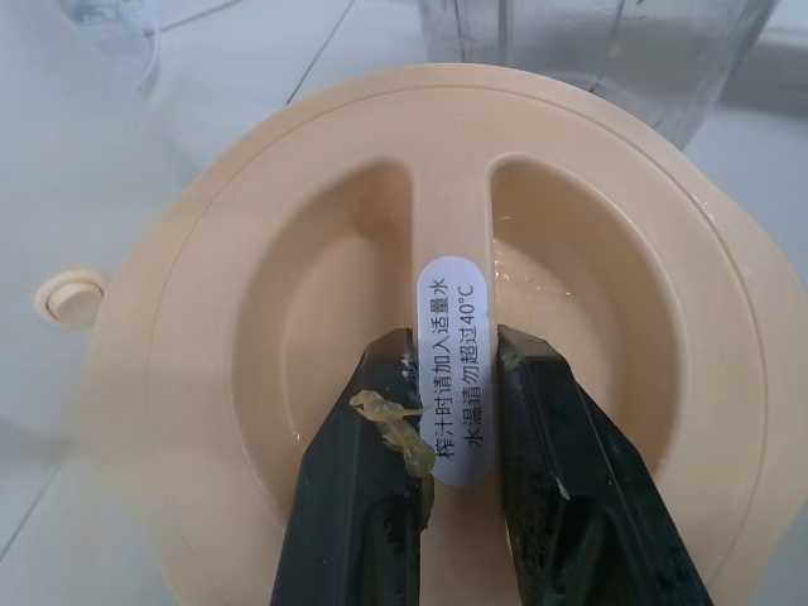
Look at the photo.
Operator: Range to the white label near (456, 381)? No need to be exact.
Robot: 0.09 m
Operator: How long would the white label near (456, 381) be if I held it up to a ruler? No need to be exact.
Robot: 0.04 m
